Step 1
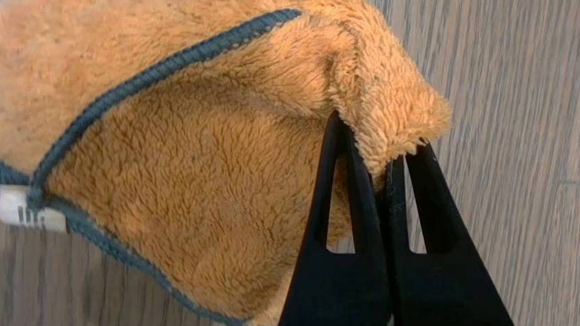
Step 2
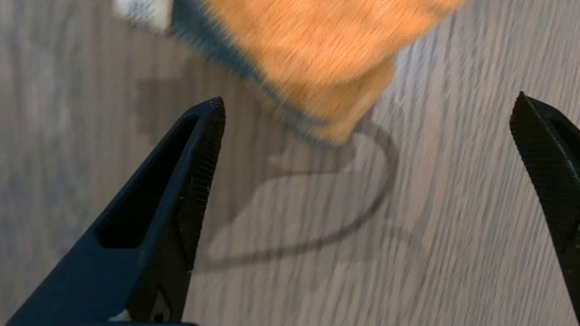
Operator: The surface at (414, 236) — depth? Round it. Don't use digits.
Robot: twenty-six centimetres
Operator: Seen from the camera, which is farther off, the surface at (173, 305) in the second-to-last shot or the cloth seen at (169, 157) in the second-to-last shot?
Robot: the surface at (173, 305) in the second-to-last shot
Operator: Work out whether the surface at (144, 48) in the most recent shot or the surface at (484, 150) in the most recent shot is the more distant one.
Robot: the surface at (484, 150) in the most recent shot
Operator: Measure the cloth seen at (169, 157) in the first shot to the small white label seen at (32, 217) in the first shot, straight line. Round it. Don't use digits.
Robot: five centimetres
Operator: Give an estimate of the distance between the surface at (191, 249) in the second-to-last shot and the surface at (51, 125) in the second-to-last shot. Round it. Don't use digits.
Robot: six centimetres
